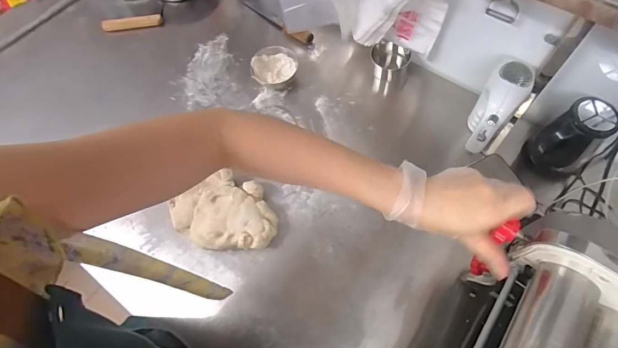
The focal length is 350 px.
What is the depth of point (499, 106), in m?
0.666
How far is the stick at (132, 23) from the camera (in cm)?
95.1
